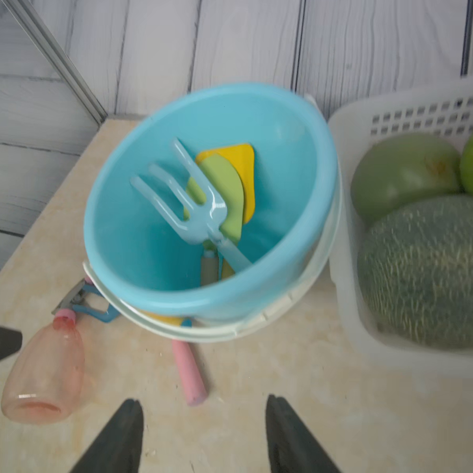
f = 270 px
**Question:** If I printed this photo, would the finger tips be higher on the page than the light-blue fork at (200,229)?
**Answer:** No.

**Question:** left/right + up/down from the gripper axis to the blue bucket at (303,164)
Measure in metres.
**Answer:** The in-plane displacement from the gripper axis to the blue bucket at (303,164) amounts to 0.083 m to the right and 0.047 m up.

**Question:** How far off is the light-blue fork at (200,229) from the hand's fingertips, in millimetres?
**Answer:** My estimate: 212 mm.

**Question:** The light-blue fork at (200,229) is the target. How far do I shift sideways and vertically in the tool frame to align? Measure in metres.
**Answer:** The gripper should go 0.007 m to the left and 0.025 m down.

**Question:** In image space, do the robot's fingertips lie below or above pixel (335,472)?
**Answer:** The robot's fingertips appear above pixel (335,472) in the 2D image.

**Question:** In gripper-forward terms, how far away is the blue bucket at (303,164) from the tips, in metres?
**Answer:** Still 0.173 m.

